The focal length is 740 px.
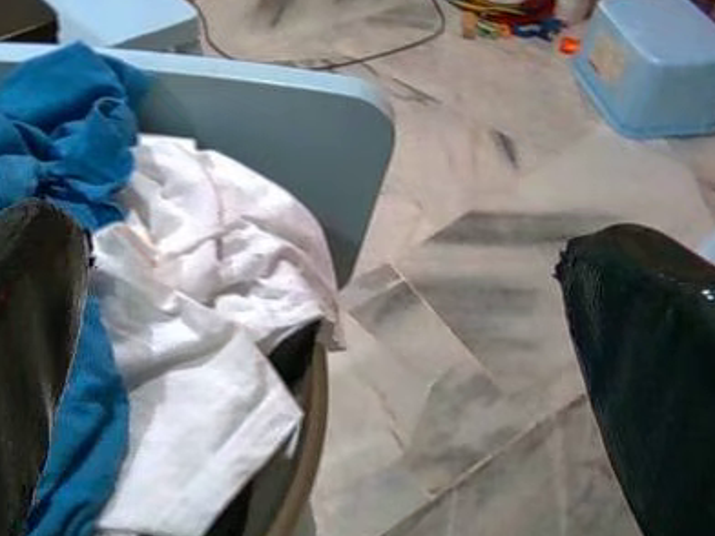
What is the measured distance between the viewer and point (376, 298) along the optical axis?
1.238 meters

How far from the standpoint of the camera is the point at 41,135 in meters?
0.445

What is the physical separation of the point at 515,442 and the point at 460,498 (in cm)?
12.7

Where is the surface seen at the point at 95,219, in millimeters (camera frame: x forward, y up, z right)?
(397, 26, -145)

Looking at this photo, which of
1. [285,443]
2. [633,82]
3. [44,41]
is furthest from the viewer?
[633,82]

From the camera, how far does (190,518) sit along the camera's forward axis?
0.320 metres

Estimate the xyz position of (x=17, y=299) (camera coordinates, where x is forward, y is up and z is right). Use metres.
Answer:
(0.072, -0.003, -0.034)

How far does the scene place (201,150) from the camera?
1.713 ft

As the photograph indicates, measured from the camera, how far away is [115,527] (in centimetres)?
31.8

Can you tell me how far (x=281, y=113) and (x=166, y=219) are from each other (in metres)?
0.134

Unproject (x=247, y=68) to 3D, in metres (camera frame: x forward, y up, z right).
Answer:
(0.503, 0.138, -0.077)

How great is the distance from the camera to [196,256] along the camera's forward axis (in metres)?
0.402

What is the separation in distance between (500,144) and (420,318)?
47.6 centimetres

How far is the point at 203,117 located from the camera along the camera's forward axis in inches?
19.99

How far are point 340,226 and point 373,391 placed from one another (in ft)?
1.981

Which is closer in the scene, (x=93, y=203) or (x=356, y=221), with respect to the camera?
(x=93, y=203)

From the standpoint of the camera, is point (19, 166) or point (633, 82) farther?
point (633, 82)

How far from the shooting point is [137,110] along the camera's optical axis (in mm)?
494

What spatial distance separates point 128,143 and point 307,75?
0.440 feet

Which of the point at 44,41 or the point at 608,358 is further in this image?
the point at 44,41

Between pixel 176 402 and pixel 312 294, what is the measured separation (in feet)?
0.340

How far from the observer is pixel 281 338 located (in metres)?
0.391

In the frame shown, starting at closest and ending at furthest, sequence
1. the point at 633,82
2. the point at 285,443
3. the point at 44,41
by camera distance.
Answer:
the point at 285,443
the point at 44,41
the point at 633,82
